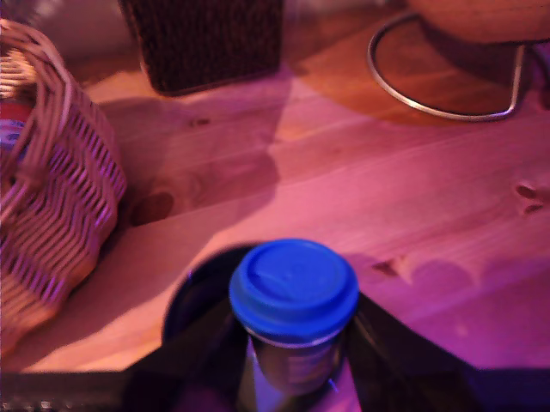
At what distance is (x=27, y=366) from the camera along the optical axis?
25.1 centimetres

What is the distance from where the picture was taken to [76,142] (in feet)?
0.73

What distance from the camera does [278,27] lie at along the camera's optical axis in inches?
14.62

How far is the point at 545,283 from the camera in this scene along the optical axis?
0.29 m

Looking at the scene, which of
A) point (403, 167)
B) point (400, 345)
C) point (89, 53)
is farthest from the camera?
point (89, 53)

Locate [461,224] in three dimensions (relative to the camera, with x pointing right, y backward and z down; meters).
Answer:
(0.151, -0.317, 0.015)

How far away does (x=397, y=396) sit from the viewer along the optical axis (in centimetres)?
8.0

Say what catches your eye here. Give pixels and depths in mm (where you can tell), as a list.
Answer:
- black mug (194, 301): 193 mm
- capsule (293, 296)
- pine table (413, 196): 332 mm
- wicker basket (51, 196): 209 mm

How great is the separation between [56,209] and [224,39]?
228 millimetres

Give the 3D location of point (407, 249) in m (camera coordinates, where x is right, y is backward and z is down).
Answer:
(0.104, -0.304, 0.034)

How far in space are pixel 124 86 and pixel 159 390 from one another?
1.319 feet

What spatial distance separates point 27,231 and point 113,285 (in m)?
0.09

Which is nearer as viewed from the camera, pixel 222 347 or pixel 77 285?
pixel 222 347

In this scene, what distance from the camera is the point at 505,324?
27.2 centimetres

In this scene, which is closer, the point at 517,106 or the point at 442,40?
the point at 517,106

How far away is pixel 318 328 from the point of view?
9.5 centimetres

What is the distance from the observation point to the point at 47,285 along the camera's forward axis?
22.6cm

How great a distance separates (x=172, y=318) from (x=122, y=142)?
0.778 feet
